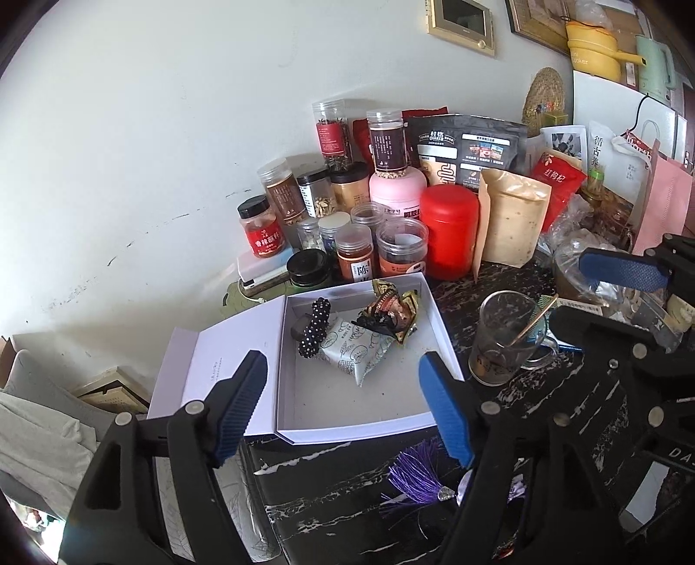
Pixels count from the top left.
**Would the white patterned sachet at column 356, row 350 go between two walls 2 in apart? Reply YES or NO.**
NO

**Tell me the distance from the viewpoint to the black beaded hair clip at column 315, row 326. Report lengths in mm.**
370 mm

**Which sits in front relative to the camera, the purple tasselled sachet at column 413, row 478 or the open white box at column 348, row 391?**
the purple tasselled sachet

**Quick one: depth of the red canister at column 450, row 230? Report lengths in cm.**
39.7 cm

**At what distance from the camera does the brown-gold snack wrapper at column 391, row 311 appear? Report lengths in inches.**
14.6 in

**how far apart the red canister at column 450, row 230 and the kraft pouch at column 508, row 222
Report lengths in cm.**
11.4 cm

